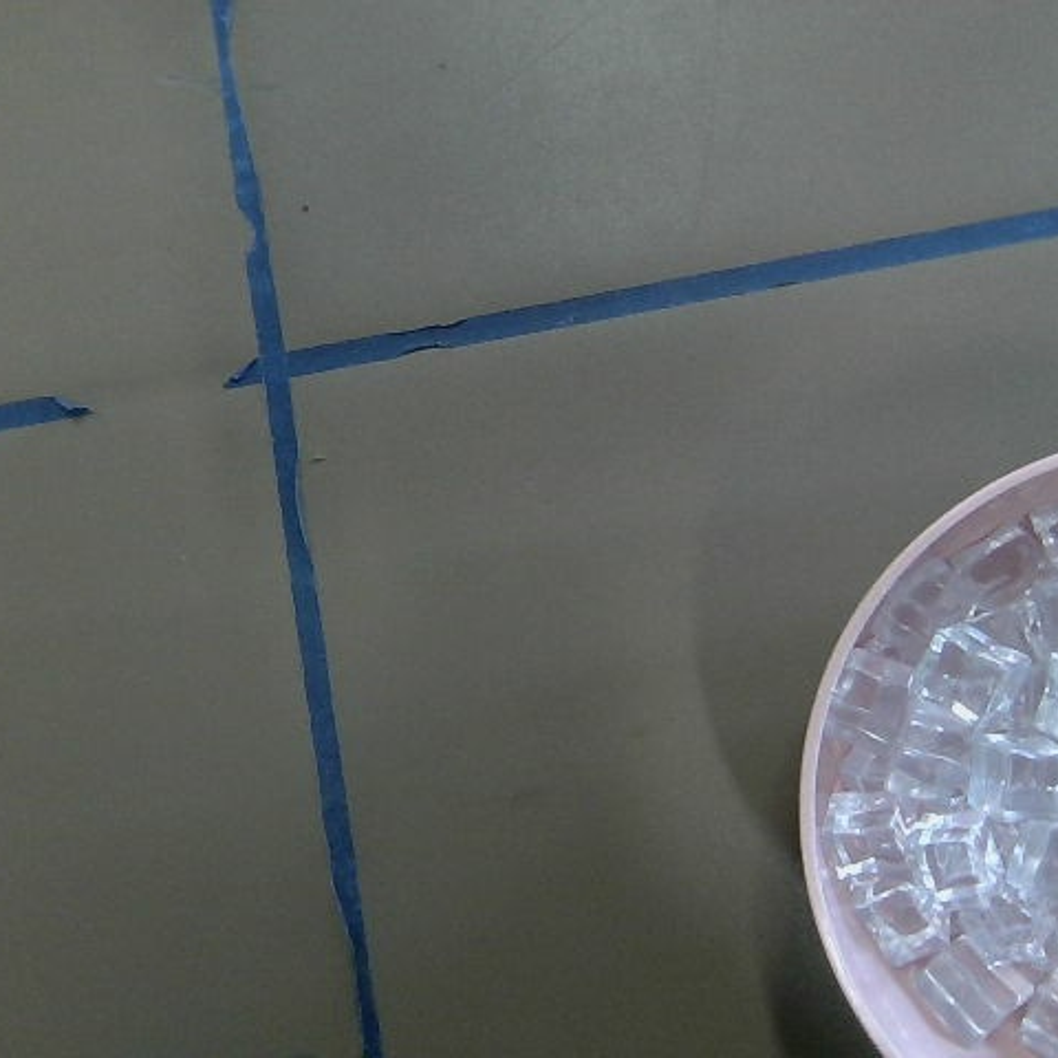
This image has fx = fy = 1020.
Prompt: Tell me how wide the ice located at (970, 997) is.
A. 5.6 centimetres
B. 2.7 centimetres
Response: B

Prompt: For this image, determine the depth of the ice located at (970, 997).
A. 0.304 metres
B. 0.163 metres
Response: A

